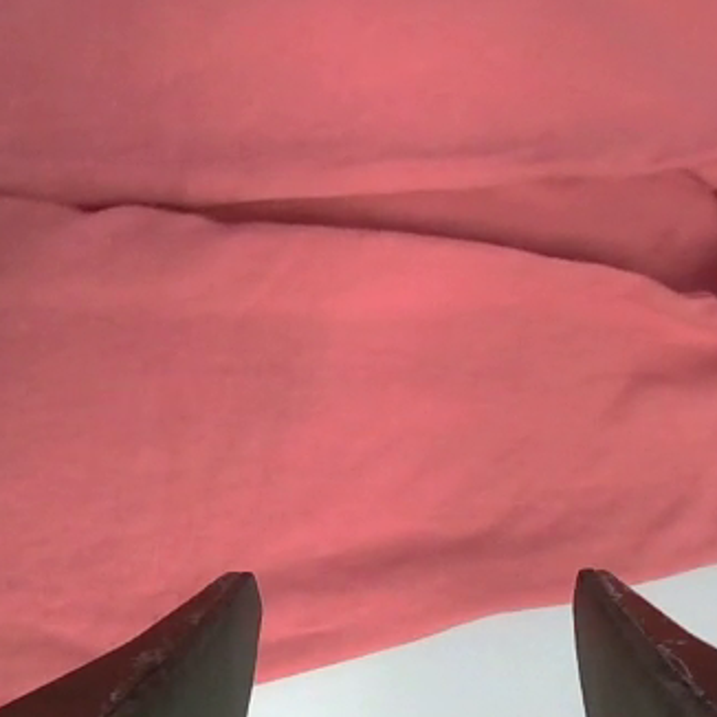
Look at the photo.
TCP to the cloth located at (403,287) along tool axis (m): 0.11
